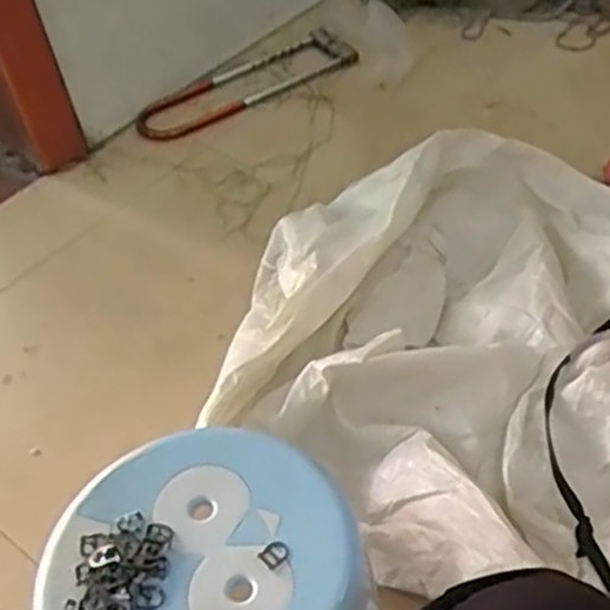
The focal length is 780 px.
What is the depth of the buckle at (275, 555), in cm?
57.3
